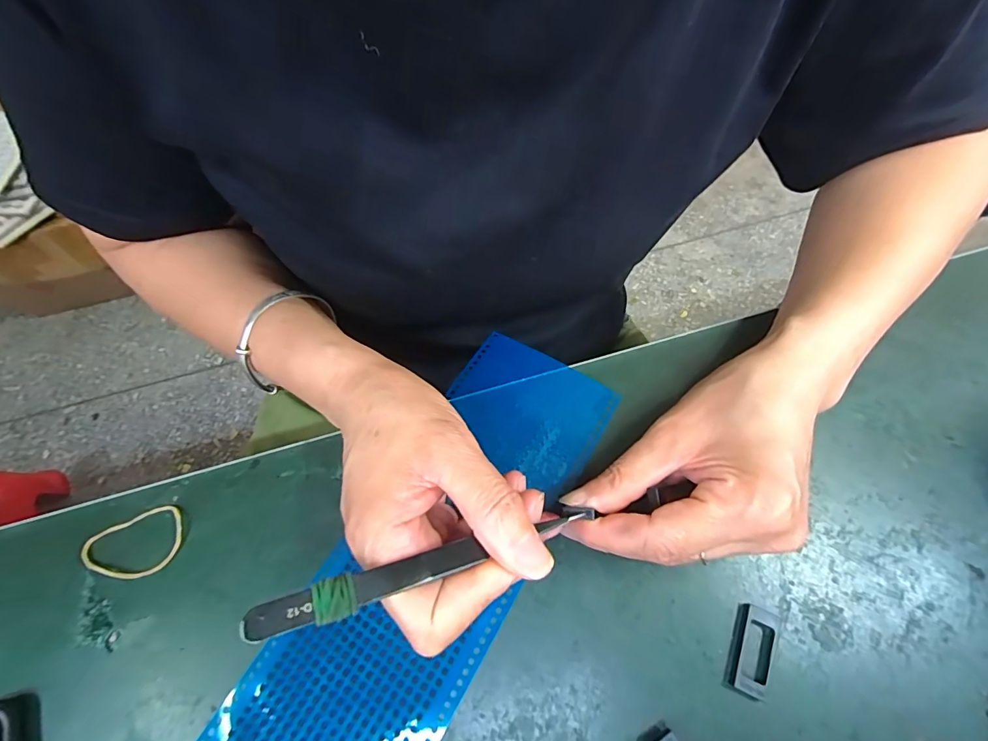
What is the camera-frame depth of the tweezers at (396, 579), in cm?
16.3
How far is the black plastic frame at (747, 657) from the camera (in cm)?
20.3
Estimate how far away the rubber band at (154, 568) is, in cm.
22.3
